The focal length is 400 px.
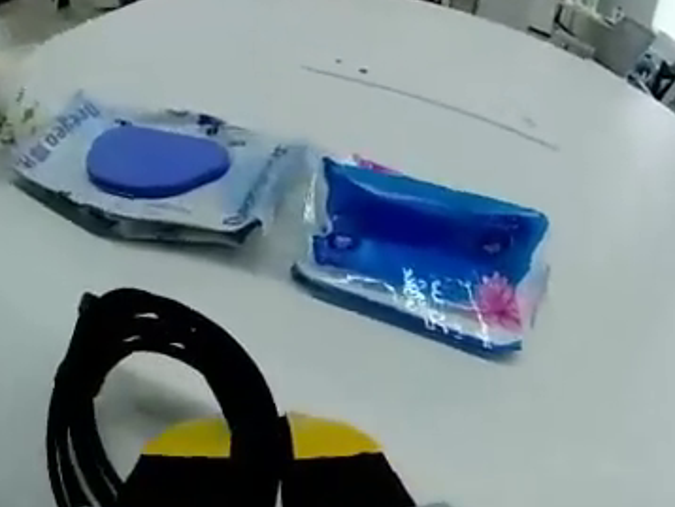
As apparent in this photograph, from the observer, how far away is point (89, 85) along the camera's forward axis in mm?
341

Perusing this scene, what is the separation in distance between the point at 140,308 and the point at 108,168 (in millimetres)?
152

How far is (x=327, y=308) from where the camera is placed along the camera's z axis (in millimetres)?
202

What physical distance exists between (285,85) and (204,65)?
4.17 inches

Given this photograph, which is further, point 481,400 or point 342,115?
point 342,115

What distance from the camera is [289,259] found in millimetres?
219

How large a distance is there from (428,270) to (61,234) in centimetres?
22.0

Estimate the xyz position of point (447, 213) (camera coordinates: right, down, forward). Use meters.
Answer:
(0.060, -0.021, 0.211)

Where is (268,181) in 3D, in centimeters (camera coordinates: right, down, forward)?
(-4.0, -4.2, 22.8)

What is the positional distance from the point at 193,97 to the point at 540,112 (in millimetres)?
404

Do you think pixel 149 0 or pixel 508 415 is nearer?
pixel 508 415

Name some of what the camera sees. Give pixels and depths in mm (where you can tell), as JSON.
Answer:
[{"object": "cable", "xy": [144, 376]}, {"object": "wipes pack", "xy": [149, 168], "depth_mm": 235}, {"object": "table", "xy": [666, 368]}]

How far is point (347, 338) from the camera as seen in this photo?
7.55 inches

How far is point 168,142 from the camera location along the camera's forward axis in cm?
26.1

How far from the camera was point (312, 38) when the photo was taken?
0.479 metres

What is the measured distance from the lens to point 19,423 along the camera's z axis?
0.413 ft

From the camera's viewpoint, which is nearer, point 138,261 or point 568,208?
point 138,261

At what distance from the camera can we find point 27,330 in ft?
0.515
